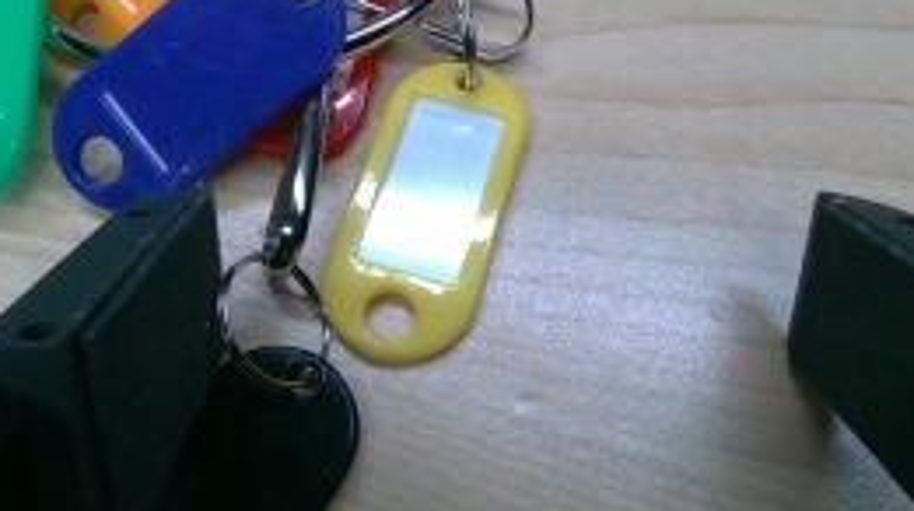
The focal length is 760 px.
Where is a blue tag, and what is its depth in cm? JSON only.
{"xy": [229, 54], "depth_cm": 10.5}
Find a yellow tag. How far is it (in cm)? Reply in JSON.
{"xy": [414, 236], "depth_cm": 10.6}
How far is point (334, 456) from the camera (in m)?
0.093
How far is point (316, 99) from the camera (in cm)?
10.9
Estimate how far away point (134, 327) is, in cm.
6.8
